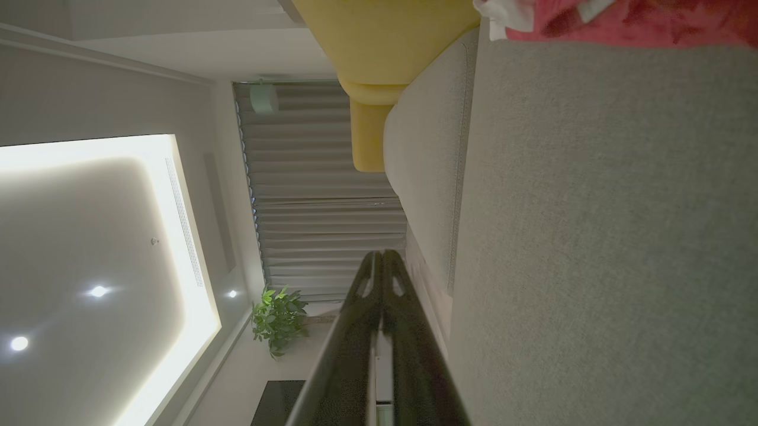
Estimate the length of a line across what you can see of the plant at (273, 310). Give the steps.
Physical span ≈ 64.2 cm
Edge pixels: (262, 296), (295, 337)
Span in pixels = sqrt((295 - 262)^2 + (337 - 296)^2) = 53 px
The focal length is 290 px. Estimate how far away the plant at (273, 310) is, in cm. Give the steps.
Distance = focal length * physical span / span in pixels = 290 * 64.2 / 53 = 351.3 cm
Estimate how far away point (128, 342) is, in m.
2.36
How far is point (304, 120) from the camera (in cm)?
344.4
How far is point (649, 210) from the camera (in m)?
0.12
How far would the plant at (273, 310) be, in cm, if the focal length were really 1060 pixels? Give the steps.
Distance = focal length * physical span / span in pixels = 1060 * 64.2 / 53 = 1284.0 cm
